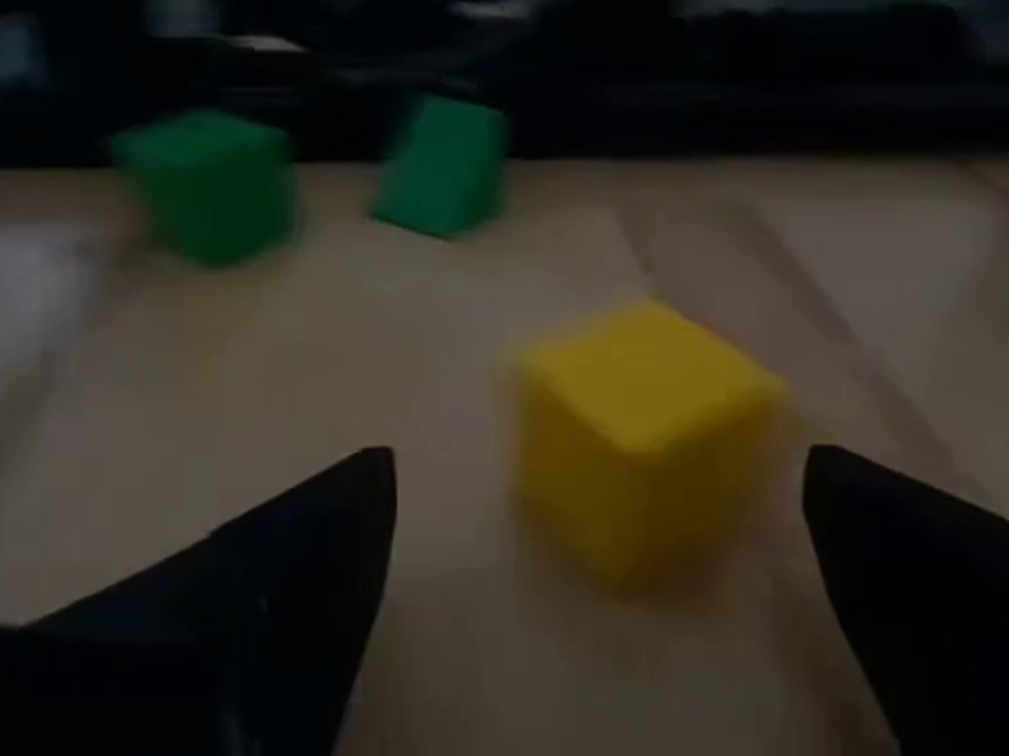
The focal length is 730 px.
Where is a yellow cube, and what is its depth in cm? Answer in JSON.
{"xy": [652, 406], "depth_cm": 10.3}
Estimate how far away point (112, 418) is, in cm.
14.4
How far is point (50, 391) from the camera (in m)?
0.151
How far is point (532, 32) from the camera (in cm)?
24.3
